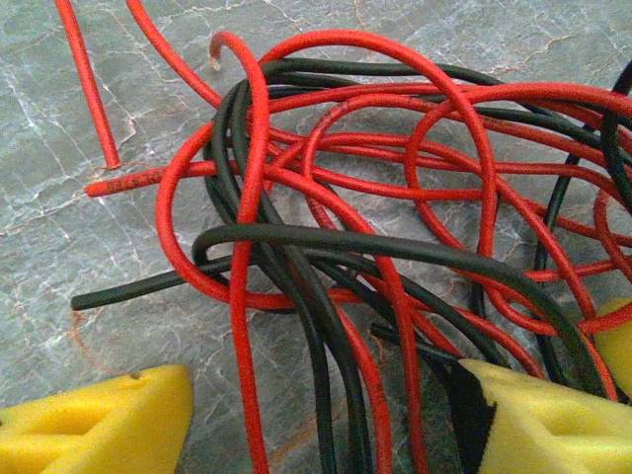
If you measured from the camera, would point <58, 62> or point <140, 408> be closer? Point <140, 408>
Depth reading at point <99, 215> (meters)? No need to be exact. 0.10 m
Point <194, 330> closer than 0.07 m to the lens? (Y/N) N
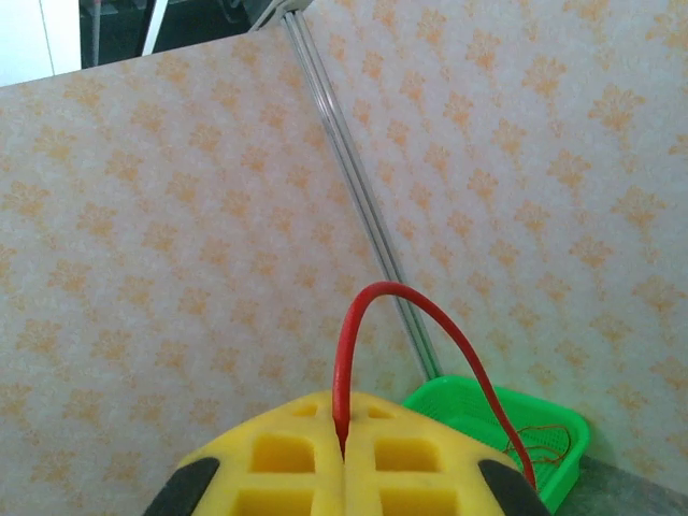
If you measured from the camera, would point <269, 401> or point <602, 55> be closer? Point <602, 55>
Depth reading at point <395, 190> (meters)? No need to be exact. 0.84 m
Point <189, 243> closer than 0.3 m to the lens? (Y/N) N
